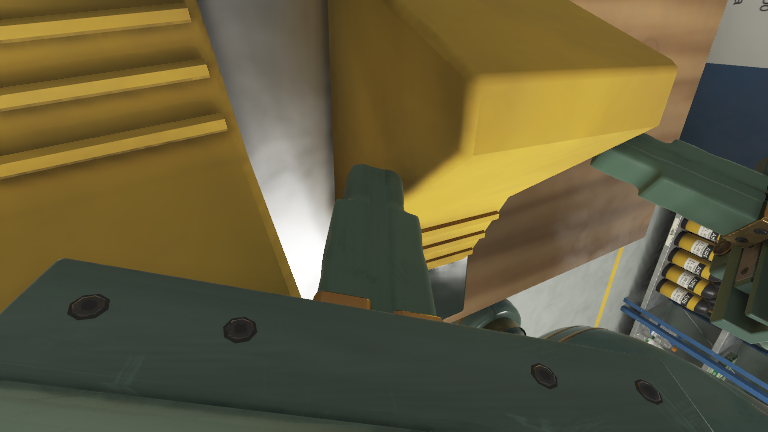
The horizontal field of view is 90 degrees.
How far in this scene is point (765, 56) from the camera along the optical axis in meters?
0.502

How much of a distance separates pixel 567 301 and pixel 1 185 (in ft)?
8.898

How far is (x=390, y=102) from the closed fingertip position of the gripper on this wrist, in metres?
0.036

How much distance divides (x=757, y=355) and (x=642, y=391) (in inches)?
141.38

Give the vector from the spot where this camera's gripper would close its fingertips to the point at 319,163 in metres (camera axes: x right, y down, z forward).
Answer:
(-0.034, -0.021, 0.077)

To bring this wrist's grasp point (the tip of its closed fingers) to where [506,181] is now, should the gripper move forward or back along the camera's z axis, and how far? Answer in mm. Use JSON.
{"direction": "forward", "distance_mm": 37}

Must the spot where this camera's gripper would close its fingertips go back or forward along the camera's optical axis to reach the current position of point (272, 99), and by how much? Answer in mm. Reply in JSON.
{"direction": "forward", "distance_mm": 49}

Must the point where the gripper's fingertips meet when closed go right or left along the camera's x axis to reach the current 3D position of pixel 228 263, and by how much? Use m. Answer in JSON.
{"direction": "left", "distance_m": 0.054}

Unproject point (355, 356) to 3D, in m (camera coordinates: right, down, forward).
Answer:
(-0.004, 0.022, 0.058)

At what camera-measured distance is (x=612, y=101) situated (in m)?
0.144

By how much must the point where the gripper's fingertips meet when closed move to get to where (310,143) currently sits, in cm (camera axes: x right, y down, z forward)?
(-3.7, -3.1, 6.9)

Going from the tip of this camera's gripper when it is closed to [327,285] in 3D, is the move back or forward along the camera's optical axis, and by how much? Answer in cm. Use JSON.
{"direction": "back", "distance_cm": 6.5}

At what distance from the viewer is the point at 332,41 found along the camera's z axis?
19.5cm

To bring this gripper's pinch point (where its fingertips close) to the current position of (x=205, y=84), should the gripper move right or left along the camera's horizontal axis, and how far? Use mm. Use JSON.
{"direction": "left", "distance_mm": 68}

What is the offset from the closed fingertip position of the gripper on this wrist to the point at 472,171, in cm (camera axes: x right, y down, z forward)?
(3.9, -0.6, -0.8)

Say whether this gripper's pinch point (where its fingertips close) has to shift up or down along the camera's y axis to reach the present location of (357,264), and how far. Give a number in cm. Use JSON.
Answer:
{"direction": "down", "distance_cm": 2.3}

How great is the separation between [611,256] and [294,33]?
9.049ft

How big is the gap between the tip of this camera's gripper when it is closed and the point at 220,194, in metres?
0.061

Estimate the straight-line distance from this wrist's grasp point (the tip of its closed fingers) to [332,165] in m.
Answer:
0.088

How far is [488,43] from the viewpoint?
12.7cm
